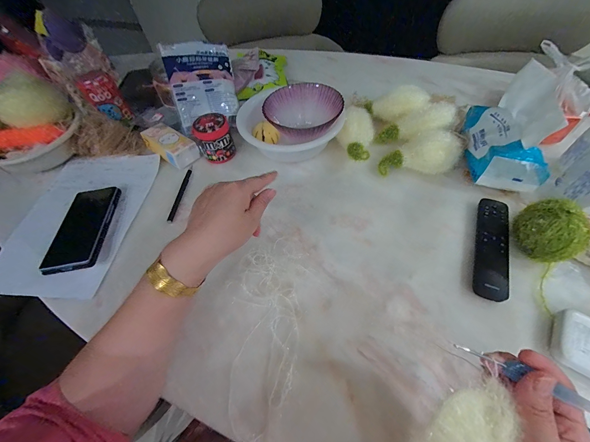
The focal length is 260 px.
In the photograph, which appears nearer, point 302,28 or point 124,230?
point 124,230

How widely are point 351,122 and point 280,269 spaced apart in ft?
0.986

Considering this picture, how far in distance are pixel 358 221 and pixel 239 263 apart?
0.202m

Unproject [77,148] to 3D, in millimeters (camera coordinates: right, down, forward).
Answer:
(-441, -147, 533)

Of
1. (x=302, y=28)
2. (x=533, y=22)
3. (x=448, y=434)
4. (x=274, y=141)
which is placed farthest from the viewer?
(x=302, y=28)

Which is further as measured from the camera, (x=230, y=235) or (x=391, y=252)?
(x=391, y=252)

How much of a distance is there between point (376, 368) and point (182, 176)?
1.486ft

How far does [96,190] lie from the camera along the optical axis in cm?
48.0

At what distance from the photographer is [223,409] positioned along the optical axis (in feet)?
0.971

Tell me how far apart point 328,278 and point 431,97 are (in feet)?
1.406

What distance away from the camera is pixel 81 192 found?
0.470 m

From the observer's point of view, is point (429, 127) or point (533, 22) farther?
point (533, 22)

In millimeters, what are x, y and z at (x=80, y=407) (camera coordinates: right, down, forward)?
(-203, 177, 251)

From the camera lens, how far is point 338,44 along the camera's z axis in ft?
3.681

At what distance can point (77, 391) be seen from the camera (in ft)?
0.839

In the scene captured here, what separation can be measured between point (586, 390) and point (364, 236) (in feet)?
0.938

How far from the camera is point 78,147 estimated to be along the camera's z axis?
0.533 meters

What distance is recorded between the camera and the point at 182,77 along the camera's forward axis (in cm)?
50.7

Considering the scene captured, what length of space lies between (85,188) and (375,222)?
0.519 m

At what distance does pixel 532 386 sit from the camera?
18.5cm

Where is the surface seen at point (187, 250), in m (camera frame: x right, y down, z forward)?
(-0.110, 0.030, 0.270)

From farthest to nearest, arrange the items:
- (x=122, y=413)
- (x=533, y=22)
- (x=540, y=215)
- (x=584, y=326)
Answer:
(x=533, y=22) > (x=540, y=215) > (x=584, y=326) > (x=122, y=413)

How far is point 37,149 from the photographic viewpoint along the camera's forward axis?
483 mm
